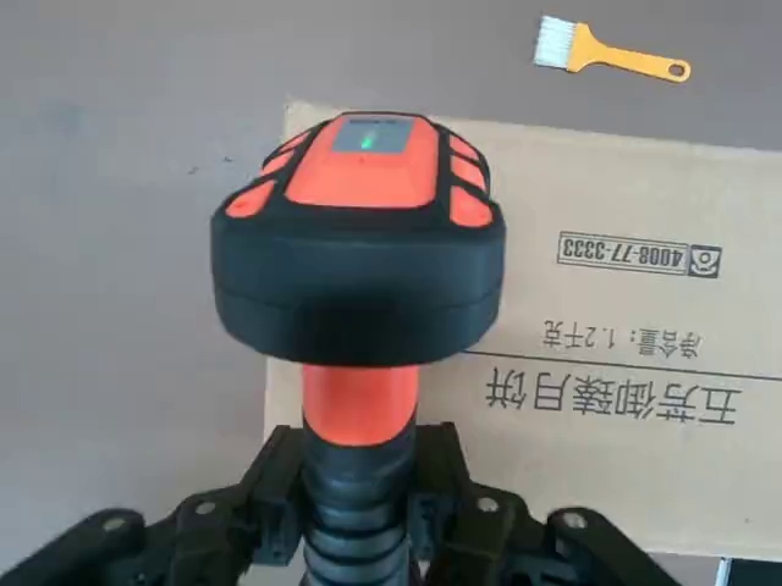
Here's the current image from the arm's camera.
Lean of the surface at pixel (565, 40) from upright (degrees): 89°
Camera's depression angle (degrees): 86°
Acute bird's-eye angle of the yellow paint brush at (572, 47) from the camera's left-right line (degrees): 10°
